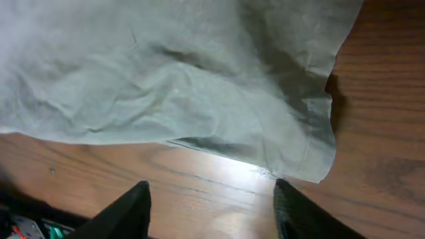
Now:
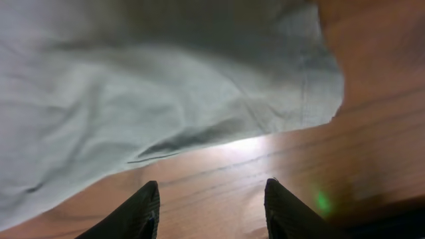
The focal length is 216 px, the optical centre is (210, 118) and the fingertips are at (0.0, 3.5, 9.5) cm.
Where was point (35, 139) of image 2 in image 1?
[112, 100]
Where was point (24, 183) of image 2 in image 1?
[90, 124]
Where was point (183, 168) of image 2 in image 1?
[185, 165]
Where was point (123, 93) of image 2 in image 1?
[182, 97]
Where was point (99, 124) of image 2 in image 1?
[157, 109]
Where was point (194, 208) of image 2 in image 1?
[177, 197]
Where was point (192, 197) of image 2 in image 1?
[179, 189]
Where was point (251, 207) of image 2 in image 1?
[215, 221]
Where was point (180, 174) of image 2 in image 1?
[181, 168]
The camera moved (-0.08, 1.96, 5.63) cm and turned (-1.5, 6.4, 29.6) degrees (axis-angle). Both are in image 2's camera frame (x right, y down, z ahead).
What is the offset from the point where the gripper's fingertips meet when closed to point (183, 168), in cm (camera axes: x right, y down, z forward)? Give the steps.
Same point in image 1: (185, 165)
Lens distortion: small
With the camera's turn undone = (185, 165) rotated by (1.5, -6.4, -29.6) degrees = (187, 172)
Parallax in x = 187 − 183 = 4 px, too small to triangulate
Estimated depth ≈ 18.2 cm
Right of the camera = (x − centre x) × depth / focal length = (183 − 210) × 18.2 / 216 = -2.3 cm
Down from the camera = (y − centre y) × depth / focal length = (168 − 118) × 18.2 / 216 = 4.2 cm
From the fingertips = (right, down, depth) − fingertips = (-2.3, 4.2, 18.2) − (0.0, 3.5, 9.5) = (-2.3, 0.7, 8.7) cm
Would closing now pinch that exact spot? no
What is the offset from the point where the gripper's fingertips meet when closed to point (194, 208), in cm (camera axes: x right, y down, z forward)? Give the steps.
Same point in image 1: (177, 197)
Lens distortion: small
With the camera's turn undone = (177, 197) rotated by (1.5, -6.4, -29.6) degrees = (196, 204)
Parallax in y = 204 − 208 = -4 px, too small to triangulate
Estimated depth ≈ 21.0 cm
Right of the camera = (x − centre x) × depth / focal length = (194 − 210) × 21.0 / 216 = -1.6 cm
Down from the camera = (y − centre y) × depth / focal length = (208 − 118) × 21.0 / 216 = 8.8 cm
From the fingertips = (right, down, depth) − fingertips = (-1.6, 8.8, 21.0) − (0.0, 3.5, 9.5) = (-1.6, 5.3, 11.5) cm
Would closing now pinch that exact spot? no
